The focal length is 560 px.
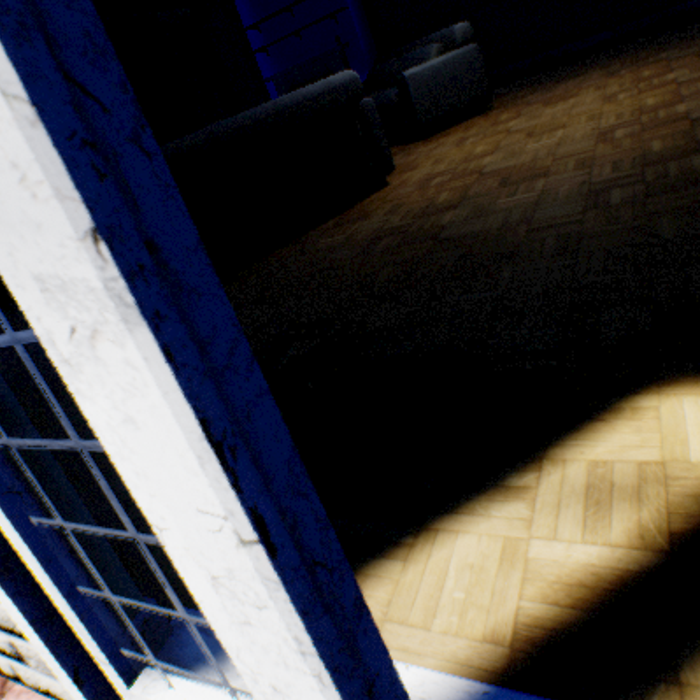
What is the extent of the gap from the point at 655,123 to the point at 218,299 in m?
3.99

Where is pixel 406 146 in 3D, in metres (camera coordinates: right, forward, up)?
(0.62, 6.36, 2.35)

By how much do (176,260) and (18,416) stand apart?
0.75 metres

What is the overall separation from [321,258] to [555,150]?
183 centimetres

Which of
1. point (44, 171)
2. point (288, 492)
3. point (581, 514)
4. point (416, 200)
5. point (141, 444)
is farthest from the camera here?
point (416, 200)

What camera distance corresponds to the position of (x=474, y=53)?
20.0 feet

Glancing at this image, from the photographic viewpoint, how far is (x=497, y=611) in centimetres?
115

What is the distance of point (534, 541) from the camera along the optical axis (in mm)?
1267

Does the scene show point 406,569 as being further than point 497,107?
No

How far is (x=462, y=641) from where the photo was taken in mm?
1124

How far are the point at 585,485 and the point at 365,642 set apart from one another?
780 millimetres

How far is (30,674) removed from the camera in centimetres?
127

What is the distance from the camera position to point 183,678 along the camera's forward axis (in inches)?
46.1

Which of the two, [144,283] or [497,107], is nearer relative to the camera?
[144,283]

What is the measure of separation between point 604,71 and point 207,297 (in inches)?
271

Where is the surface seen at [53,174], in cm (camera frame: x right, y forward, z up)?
(-22, 39, 13)

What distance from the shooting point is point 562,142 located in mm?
4072

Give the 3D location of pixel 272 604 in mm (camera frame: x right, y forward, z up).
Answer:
(-82, 589, -256)

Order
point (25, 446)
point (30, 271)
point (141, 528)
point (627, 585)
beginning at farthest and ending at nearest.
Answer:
point (141, 528)
point (627, 585)
point (25, 446)
point (30, 271)

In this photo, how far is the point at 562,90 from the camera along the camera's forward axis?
598 centimetres

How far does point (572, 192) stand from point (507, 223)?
417mm

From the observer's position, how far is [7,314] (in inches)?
231

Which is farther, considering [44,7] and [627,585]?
[627,585]
